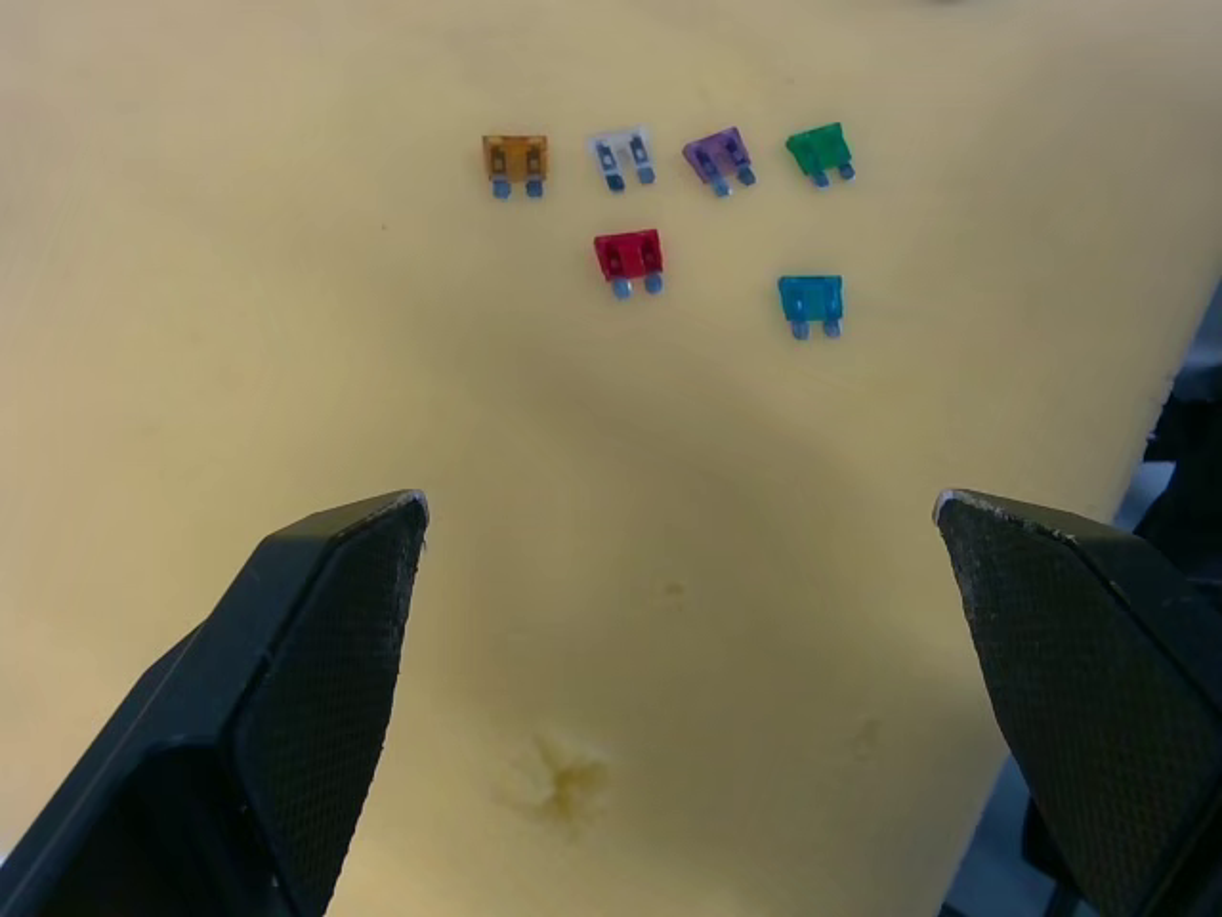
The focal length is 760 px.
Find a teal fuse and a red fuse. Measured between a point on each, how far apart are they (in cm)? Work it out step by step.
Teal fuse: pixel (808, 297), depth ~ 21.9 cm
Red fuse: pixel (631, 256), depth ~ 21.6 cm
Offset across the image ~ 5.3 cm
Depth offset = 21.9 - 21.6 = 0.3 cm
Distance = sqrt(offset across the image**2 + depth offset**2) = sqrt(5.3**2 + 0.3**2) = 5.3 cm
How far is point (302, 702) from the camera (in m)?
0.066
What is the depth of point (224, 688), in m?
0.059
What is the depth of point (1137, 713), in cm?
6.5
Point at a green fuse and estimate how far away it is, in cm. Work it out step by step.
Pixel: (821, 151)
Opposite edges: (813, 131), (829, 184)
Apparent size = sqrt((829 - 813)**2 + (184 - 131)**2) = 55 px
True size ~ 1.7 cm
Depth = focal length * true size / apparent size = 760 * 1.7 / 55 = 23.5 cm
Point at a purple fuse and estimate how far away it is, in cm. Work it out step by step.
Pixel: (718, 153)
Opposite edges: (709, 137), (731, 194)
Apparent size = sqrt((731 - 709)**2 + (194 - 137)**2) = 61 px
True size ~ 1.9 cm
Depth = focal length * true size / apparent size = 760 * 1.9 / 61 = 23.7 cm
